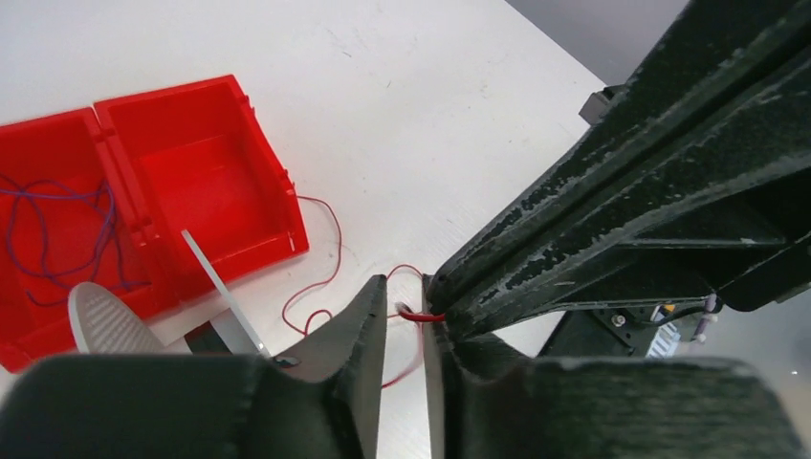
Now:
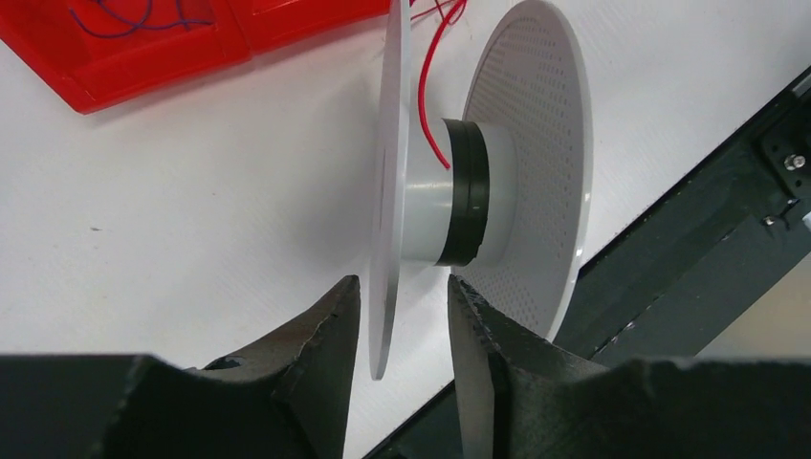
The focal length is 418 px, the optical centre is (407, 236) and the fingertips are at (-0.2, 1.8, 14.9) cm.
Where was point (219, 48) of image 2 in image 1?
[152, 301]
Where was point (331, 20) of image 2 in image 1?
[251, 268]
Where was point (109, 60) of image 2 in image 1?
[51, 326]
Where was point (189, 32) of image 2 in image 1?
[129, 293]
